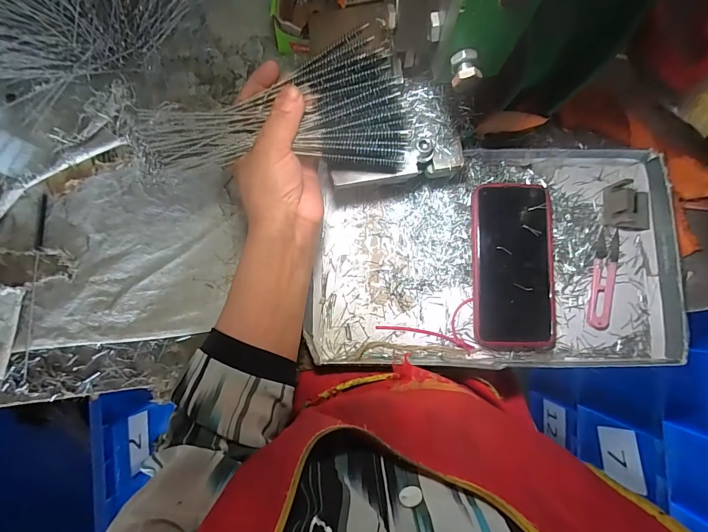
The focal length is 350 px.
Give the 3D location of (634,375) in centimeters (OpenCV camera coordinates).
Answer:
(47.9, 18.7, 60.3)

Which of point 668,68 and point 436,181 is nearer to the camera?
point 668,68

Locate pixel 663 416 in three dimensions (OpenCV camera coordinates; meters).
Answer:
(0.459, 0.223, 0.524)

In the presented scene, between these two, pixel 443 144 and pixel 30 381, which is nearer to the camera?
pixel 443 144

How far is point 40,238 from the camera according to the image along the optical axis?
37.3cm

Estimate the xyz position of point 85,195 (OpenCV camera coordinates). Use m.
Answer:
(-0.290, -0.076, 0.382)

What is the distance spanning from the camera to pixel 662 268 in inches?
13.86

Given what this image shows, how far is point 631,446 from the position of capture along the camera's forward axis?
0.62 metres

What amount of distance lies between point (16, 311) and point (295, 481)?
0.36 metres

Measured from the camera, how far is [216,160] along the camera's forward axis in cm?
27.2

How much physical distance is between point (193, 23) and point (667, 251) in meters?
0.56

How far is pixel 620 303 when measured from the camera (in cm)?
36.2

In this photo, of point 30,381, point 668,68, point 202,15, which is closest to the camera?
point 668,68

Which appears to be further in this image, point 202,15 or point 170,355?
point 202,15

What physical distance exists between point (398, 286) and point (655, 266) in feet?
0.85

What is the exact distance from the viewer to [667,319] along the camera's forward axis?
13.60 inches

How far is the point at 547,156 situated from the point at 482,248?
0.11m

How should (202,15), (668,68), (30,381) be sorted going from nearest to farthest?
(668,68) < (30,381) < (202,15)

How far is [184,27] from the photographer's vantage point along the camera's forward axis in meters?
0.40

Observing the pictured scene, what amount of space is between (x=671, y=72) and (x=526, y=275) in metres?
0.19

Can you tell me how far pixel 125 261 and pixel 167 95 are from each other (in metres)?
0.19

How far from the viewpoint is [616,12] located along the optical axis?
0.28 m

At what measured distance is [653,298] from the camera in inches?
14.12
